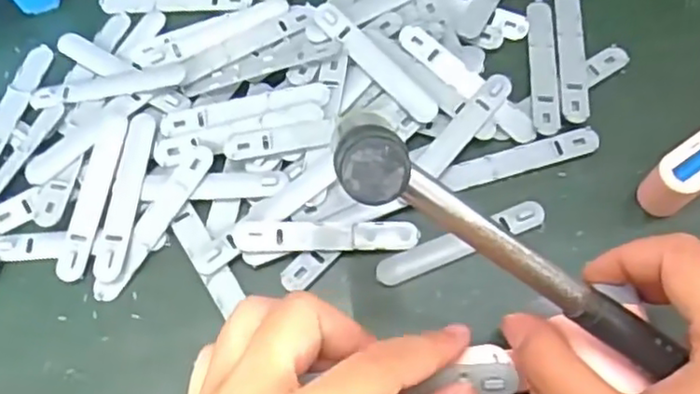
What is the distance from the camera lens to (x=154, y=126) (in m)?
0.377

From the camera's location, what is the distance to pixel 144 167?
1.212ft

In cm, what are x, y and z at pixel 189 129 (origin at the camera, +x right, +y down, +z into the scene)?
(-9.0, -3.7, 37.5)

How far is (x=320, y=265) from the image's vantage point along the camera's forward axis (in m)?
0.350

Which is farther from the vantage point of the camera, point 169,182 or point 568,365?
point 169,182

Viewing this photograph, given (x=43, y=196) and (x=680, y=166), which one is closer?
(x=680, y=166)

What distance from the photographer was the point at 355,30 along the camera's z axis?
384 millimetres

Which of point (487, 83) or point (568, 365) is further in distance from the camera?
point (487, 83)

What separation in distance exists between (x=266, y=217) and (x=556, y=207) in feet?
0.516

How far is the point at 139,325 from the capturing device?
347 mm

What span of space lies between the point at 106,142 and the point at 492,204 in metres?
0.215

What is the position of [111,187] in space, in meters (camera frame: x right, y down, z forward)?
(-0.129, -0.005, 0.365)

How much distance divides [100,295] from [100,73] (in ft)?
0.443

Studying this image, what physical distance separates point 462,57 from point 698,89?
13.3 cm

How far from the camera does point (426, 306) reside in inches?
13.55

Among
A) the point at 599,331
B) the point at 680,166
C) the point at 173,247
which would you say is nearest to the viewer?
the point at 599,331

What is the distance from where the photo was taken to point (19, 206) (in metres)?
0.369

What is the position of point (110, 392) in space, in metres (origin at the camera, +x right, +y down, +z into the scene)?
(-0.120, 0.098, 0.337)

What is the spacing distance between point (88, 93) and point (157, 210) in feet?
0.293

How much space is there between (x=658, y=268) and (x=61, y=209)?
0.294 m

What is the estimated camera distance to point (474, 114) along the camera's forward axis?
1.219 ft

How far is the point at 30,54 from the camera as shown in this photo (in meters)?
0.410

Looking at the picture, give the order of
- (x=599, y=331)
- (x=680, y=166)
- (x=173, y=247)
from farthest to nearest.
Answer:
(x=173, y=247), (x=680, y=166), (x=599, y=331)
